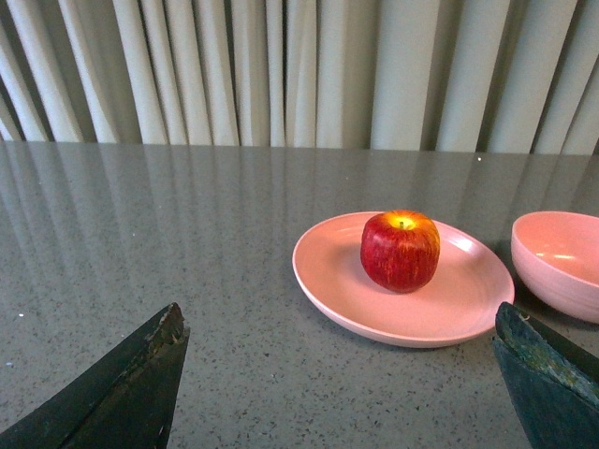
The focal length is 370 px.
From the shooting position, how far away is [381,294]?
0.338 meters

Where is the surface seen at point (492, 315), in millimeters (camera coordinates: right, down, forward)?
(151, 67, 289)

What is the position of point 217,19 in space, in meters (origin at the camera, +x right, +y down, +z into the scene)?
(-0.133, -0.344, 0.605)

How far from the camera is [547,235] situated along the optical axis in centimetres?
37.3

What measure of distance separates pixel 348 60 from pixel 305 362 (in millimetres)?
552

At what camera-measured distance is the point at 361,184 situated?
1.884ft

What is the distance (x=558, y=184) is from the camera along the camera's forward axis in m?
0.593

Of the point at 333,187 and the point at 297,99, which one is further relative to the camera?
the point at 297,99

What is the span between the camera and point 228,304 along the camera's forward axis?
328mm

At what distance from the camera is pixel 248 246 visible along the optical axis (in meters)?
0.412

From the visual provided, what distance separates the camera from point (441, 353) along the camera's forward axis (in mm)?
285

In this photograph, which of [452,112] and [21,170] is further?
[452,112]

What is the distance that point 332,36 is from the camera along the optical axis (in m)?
0.619

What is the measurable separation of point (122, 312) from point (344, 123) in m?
0.541

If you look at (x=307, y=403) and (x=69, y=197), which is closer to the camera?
(x=307, y=403)

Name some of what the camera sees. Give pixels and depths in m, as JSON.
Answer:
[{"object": "apple", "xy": [401, 249], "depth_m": 0.301}, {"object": "plate", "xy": [328, 291], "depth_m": 0.337}, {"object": "bowl", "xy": [552, 282], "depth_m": 0.289}]

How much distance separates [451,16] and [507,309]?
0.689 m

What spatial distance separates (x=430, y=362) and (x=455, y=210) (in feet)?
0.924
